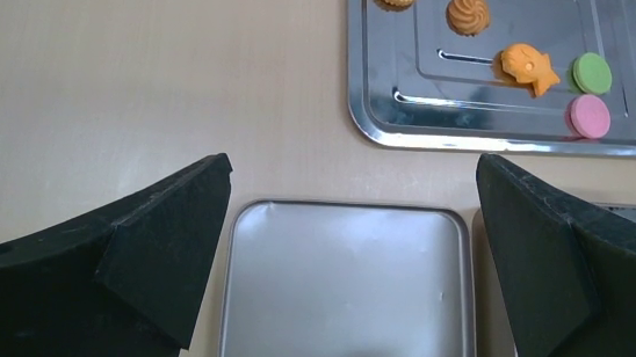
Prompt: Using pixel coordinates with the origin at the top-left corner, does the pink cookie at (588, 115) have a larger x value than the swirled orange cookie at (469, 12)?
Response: yes

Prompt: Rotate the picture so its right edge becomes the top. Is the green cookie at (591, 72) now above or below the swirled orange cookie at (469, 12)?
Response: above

